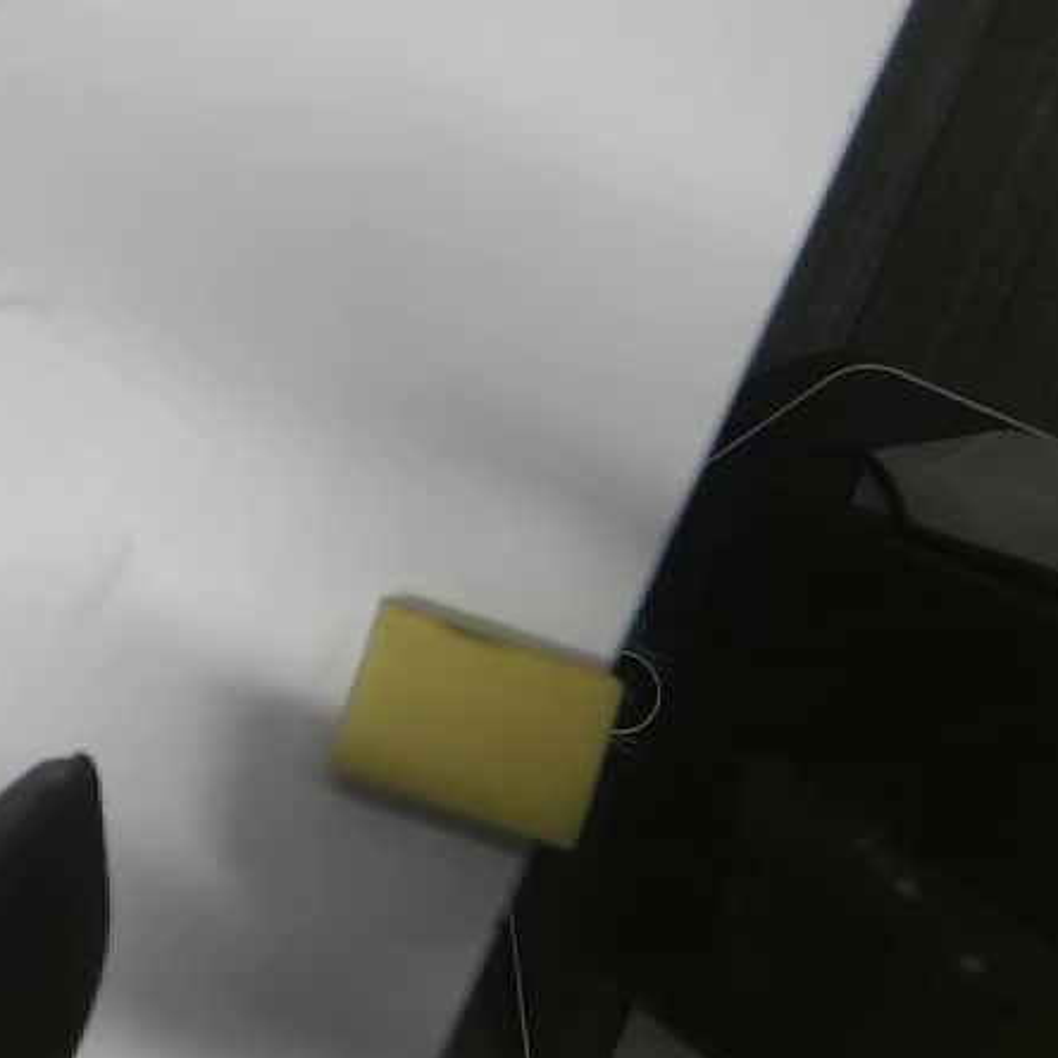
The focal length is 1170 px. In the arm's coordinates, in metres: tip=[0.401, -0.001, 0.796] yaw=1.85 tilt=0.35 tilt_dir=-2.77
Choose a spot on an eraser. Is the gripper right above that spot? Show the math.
Eraser: pixel (480, 723)
Going straight down, the gripper lands at: (413, 790)
Error right in the image ≈ 0.009 m
Error up in the image ≈ 0.008 m
Image right, in the arm's axes = (cos(yaw), sin(yaw)) = (cos(1.85), sin(1.85)) = (-0.276, 0.961)
Image up, in the arm's axes = (-sin(yaw), cos(yaw)) = (-0.961, -0.276)
Move = error right × image right + error up × image up = 0.009 × (-0.276, 0.961) + 0.008 × (-0.961, -0.276) = (-0.010, 0.006) m
Goal = tip + move = (0.401, -0.001) + (-0.010, 0.006) = (0.391, 0.005) m
Length of the move = √((-0.010)² + 0.006²) = 0.012 m
Lined up (within 0.02 m)? 0.012 < 0.02, so yes
